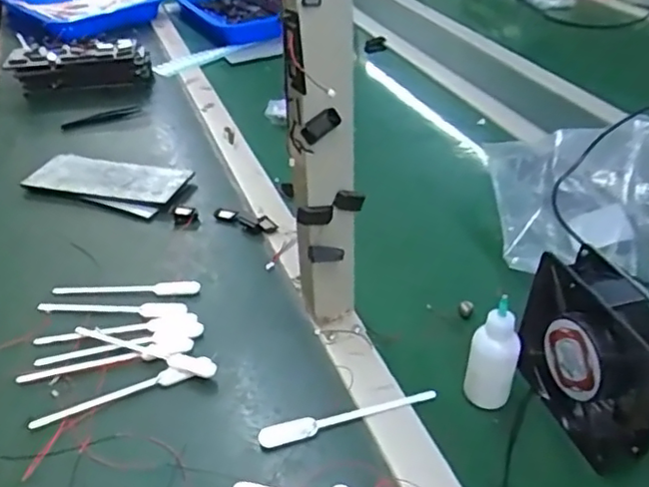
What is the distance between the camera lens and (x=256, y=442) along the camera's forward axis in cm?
46.0

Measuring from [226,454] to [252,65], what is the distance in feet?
2.507

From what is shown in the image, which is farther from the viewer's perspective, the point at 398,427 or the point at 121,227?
the point at 121,227

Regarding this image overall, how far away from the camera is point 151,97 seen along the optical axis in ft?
3.148

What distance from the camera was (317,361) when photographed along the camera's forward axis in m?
0.533

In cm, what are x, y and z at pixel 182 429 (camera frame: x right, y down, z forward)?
(-11.0, 14.4, 46.9)

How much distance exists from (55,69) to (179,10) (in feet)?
1.236

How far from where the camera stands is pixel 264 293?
598 millimetres

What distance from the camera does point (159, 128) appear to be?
0.891m

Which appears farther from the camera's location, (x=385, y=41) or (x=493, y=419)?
(x=385, y=41)

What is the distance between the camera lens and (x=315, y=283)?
523 millimetres

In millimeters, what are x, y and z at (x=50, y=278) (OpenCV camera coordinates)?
(-278, 36, 618)

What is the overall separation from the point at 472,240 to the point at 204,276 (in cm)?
31.2

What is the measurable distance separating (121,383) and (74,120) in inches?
21.93

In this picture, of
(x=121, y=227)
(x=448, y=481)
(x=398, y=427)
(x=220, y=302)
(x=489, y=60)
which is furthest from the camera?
(x=489, y=60)

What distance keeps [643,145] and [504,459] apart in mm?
396

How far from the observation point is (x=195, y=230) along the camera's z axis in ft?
2.228

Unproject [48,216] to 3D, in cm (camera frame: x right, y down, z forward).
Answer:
(-31.9, -3.2, 70.6)

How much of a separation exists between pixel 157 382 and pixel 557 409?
1.071 feet

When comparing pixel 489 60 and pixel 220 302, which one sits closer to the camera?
pixel 220 302

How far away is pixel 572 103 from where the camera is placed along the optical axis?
0.975m

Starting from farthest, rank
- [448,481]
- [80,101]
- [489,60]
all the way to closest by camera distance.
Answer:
[489,60], [80,101], [448,481]

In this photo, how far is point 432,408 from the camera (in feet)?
1.602
